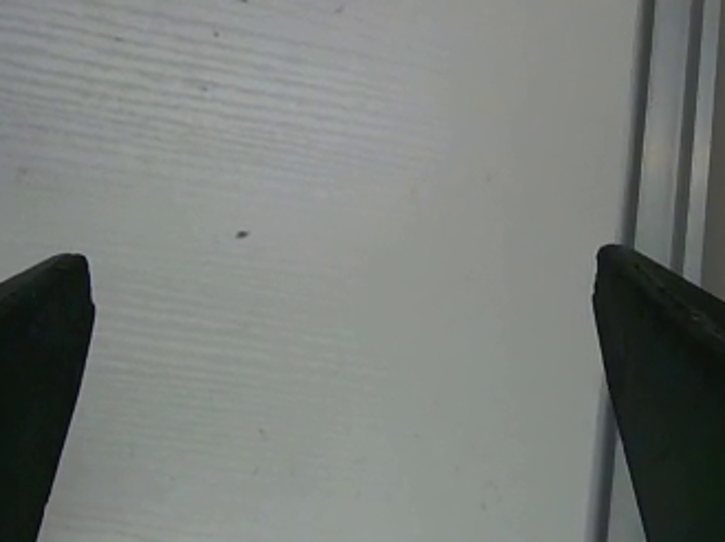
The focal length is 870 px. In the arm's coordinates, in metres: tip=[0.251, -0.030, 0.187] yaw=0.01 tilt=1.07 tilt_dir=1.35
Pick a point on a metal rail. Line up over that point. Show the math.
Metal rail: at (666, 62)
Going straight down, the gripper lands at: (171, 280)
Error right in the picture ≈ 0.233 m
Error up in the picture ≈ 0.102 m
Picture right, in the arm's axes = (cos(yaw), sin(yaw)) = (cos(0.01), sin(0.01)) = (1.000, 0.010)
Picture up, in the arm's axes = (-sin(yaw), cos(yaw)) = (-0.010, 1.000)
Move = error right × picture right + error up × picture up = 0.233 × (1.000, 0.010) + 0.102 × (-0.010, 1.000) = (0.232, 0.104) m
Target = tip + move = (0.251, -0.030) + (0.232, 0.104) = (0.483, 0.074) m
Distance to move = √(0.232² + 0.104²) = 0.254 m
Already lined up (within 0.02 m)? 0.254 ≥ 0.02, so no
